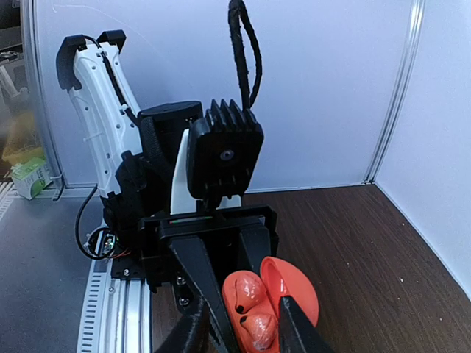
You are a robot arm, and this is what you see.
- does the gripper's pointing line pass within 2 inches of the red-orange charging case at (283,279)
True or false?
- true
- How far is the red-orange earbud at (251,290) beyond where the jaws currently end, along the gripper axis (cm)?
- 1.6 centimetres
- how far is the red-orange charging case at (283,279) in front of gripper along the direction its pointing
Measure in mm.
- 16 millimetres
